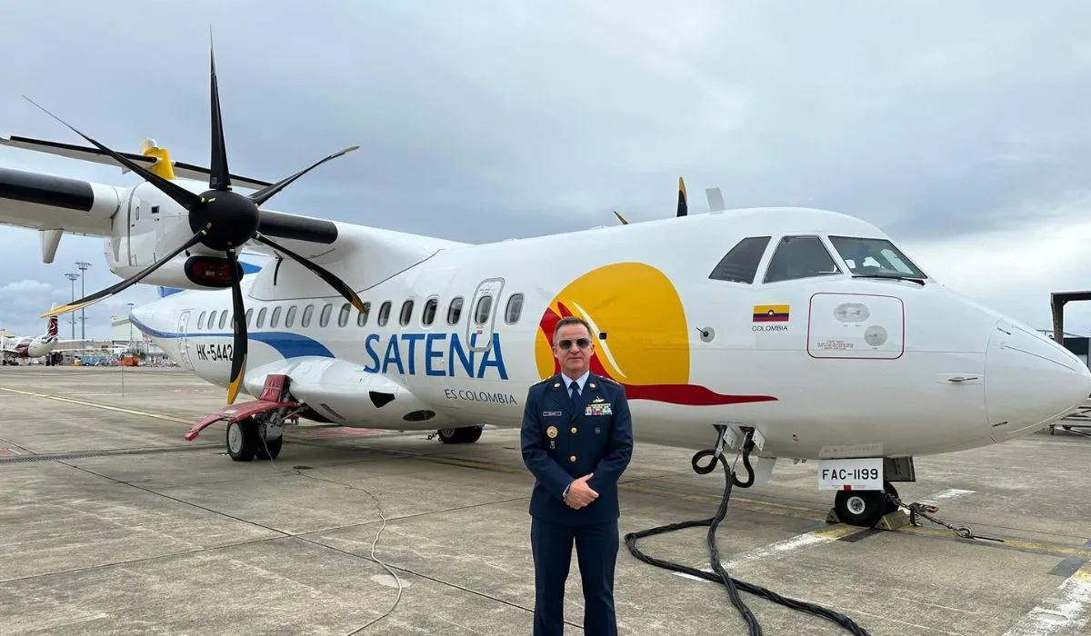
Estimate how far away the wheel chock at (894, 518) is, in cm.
692.2
